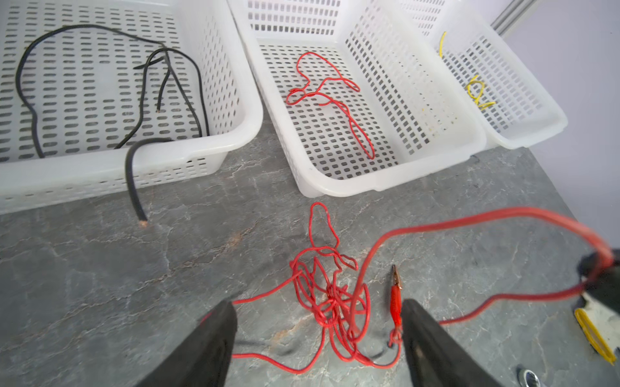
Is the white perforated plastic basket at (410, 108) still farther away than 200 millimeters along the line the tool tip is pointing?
Yes.
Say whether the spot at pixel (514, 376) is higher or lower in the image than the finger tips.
Lower.
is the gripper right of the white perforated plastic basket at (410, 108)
No.
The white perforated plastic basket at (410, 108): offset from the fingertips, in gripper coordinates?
Right: 154 millimeters; up: 43 millimeters; forward: 295 millimeters.
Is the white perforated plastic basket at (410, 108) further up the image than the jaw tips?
Yes.
